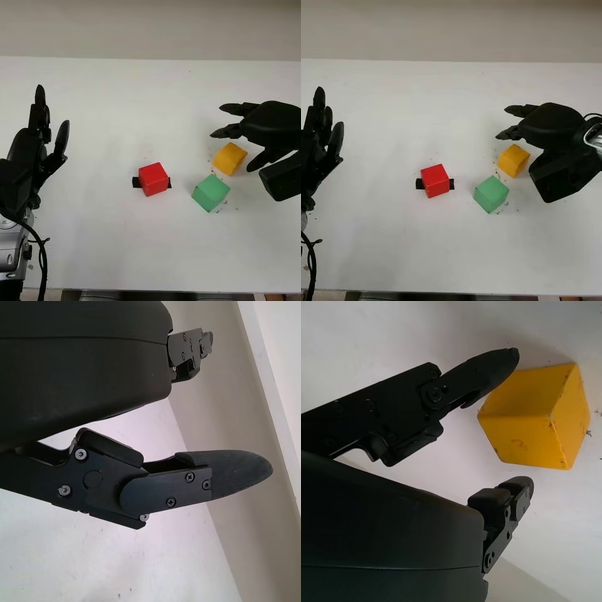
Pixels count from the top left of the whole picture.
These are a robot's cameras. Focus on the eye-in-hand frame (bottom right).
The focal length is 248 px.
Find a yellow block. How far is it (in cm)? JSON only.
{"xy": [536, 417], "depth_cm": 12.7}
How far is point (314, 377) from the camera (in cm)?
36.2
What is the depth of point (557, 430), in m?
0.128
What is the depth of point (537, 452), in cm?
14.9
